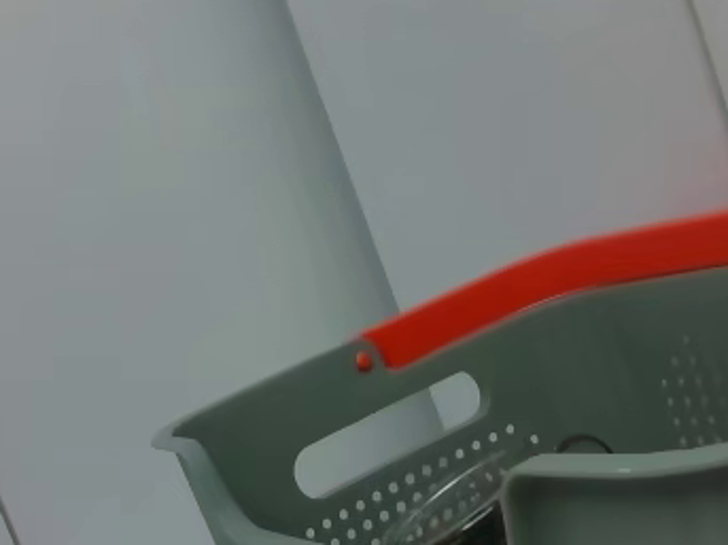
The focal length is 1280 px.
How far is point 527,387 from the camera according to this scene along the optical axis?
25.79 inches

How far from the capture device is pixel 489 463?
64.6cm

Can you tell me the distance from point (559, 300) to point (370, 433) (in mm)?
342

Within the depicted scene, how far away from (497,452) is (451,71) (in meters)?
0.24

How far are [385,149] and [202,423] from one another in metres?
0.35

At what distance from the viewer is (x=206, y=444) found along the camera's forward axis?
572mm

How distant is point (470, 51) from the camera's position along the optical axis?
2.461ft

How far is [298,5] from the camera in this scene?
36.24 inches

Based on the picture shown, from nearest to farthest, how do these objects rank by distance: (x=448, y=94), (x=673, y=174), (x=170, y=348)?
(x=673, y=174)
(x=448, y=94)
(x=170, y=348)

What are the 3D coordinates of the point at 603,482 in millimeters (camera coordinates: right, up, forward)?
(52, -46, 284)

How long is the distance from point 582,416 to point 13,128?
44.1 centimetres

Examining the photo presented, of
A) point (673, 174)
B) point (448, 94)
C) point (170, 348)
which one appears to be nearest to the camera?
point (673, 174)

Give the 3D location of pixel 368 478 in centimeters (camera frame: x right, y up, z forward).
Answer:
(0.2, -10.0, 62.2)

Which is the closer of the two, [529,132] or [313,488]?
[529,132]

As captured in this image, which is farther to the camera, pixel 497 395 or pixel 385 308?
pixel 385 308

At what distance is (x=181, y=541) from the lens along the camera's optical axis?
0.90m

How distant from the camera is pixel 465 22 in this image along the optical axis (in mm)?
745

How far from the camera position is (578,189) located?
0.70 meters

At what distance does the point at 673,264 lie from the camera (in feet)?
2.03

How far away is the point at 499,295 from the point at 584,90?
0.372 ft

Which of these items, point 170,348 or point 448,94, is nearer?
point 448,94

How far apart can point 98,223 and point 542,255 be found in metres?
0.36

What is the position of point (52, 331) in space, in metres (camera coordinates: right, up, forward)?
(-0.214, -0.040, 0.870)
